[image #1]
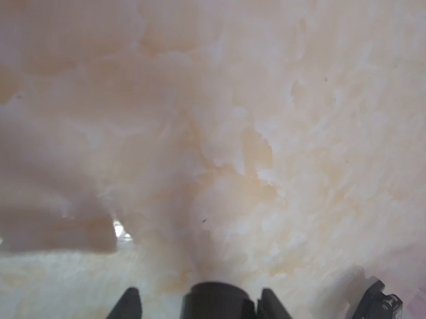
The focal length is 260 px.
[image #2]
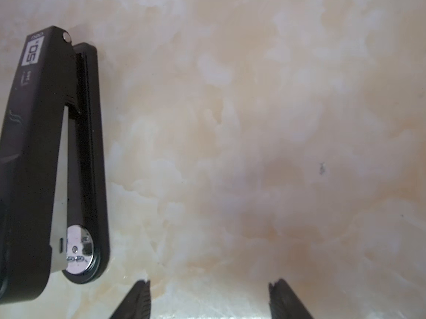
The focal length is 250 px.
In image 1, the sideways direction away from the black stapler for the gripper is left.
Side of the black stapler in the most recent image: left.
